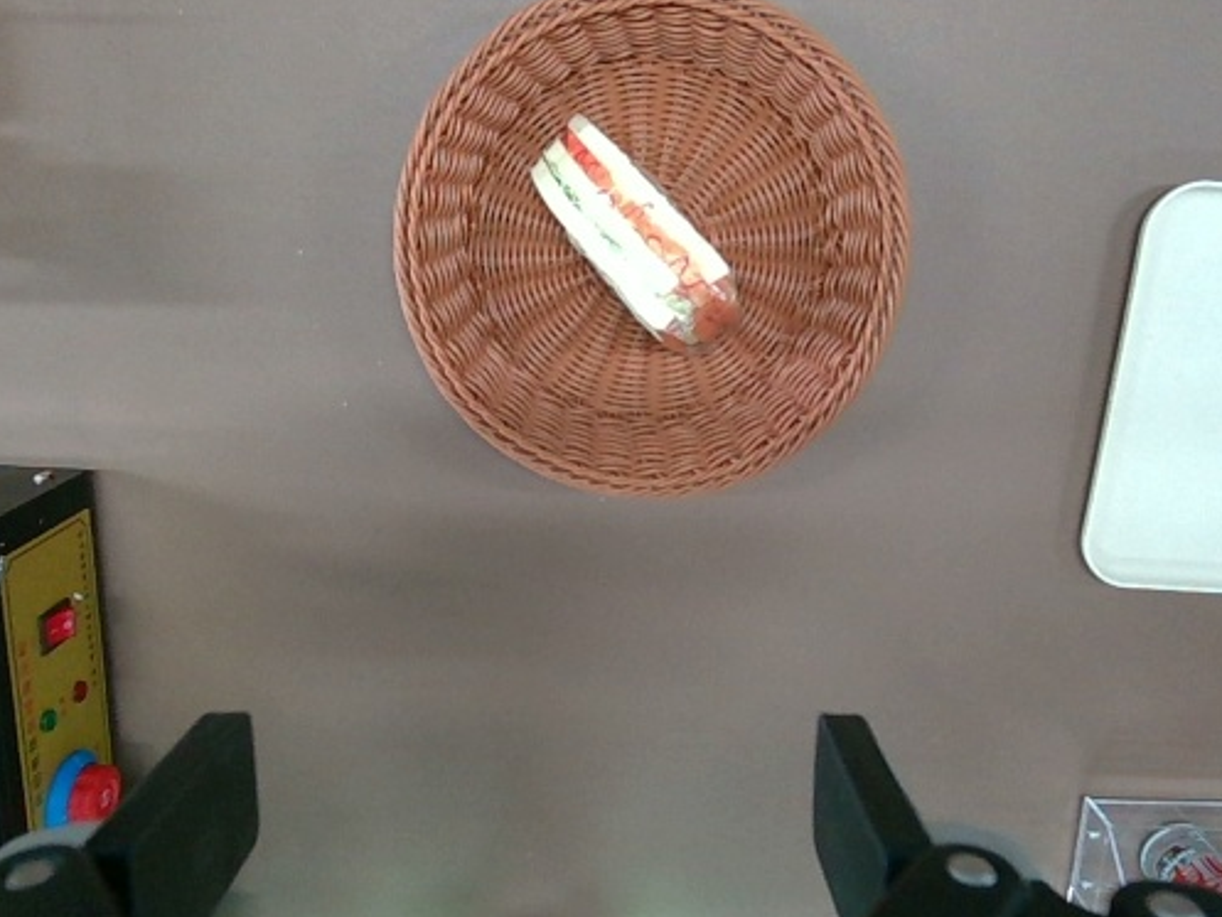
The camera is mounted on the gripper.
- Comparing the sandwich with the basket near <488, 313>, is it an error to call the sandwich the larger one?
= yes
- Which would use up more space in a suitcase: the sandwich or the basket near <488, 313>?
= the basket
